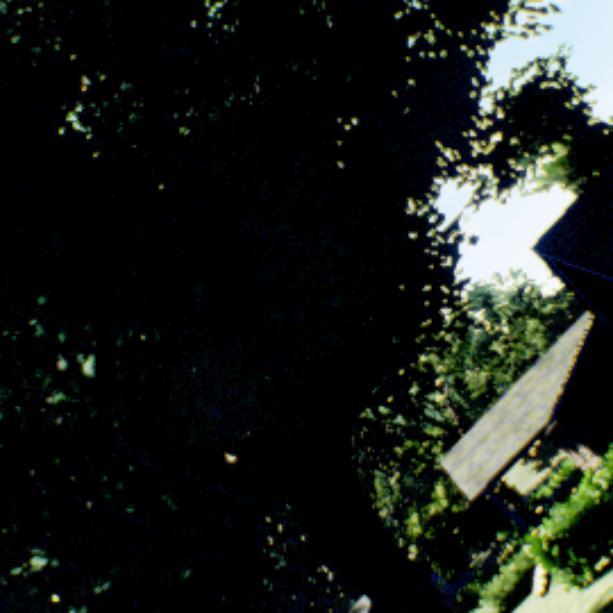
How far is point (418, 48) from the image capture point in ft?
71.5

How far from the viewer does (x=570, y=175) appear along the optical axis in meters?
44.0

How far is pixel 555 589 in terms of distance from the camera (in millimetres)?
29200

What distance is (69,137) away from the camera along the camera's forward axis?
13.1m
